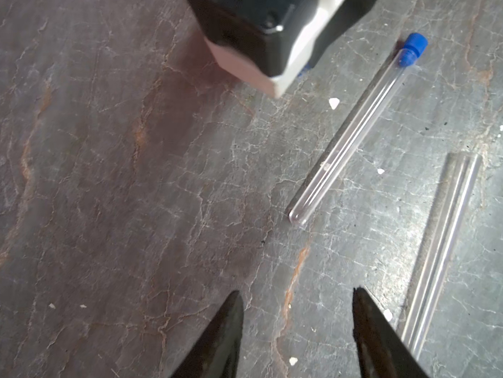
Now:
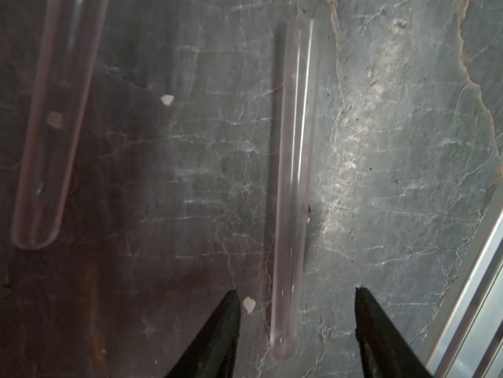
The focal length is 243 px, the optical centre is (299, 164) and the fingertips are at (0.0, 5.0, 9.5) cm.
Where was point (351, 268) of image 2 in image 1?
[467, 320]
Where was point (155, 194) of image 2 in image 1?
[356, 219]
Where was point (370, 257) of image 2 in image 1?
[484, 317]
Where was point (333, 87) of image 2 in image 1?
[477, 190]
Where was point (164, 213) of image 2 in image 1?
[357, 231]
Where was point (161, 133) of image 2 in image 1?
[371, 187]
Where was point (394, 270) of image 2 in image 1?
[501, 336]
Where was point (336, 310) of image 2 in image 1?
[449, 350]
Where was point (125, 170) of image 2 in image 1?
[346, 200]
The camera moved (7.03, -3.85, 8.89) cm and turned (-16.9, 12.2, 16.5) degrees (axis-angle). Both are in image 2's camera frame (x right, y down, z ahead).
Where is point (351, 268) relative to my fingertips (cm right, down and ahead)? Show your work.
Match in image 1: (467, 320)
Lens distortion: small
Corrected for the turn = (467, 320) rotated by (16.9, -12.2, -16.5) degrees = (408, 187)
Disparity in y = 187 - 268 = -81 px
Pixels from centre = 187 - 164 = 23 px
Depth = (focal length * move down - pixels from centre * move ahead) / disparity = (243 * (-3.85) - 23 * 8.89) / (-81) = (-935.55 - 204.47) / (-81) = -1140.02 / (-81) = 14.1 cm
Right of the camera ≈ 3.1 cm
Down from the camera ≈ 5.6 cm
Offset = (right, down, depth) - fingertips = (3.1, 5.6, 14.1) - (0.0, 5.0, 9.5) = (3.1, 0.6, 4.6) cm
If I closed now, would that point be between the fingertips? no
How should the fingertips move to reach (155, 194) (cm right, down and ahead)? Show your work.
Match in image 1: (356, 219)
Lens distortion: small
Corrected for the turn = (356, 219) rotated by (16.9, -12.2, -16.5) degrees = (306, 136)
Disparity in x = 306 - 155 = 151 px
Pixels from centre = 306 - 299 = 7 px
Depth = (focal length * move right - pixels from centre * move ahead) / disparity = (243 * 7.03 - 7 * 8.89) / 151 = (1708.29 - 62.23) / 151 = 1646.06 / 151 = 10.9 cm
Right of the camera ≈ -6.4 cm
Down from the camera ≈ 1.2 cm
Offset = (right, down, depth) - fingertips = (-6.4, 1.2, 10.9) - (0.0, 5.0, 9.5) = (-6.4, -3.8, 1.4) cm
If I closed now, would that point be between the fingertips? no
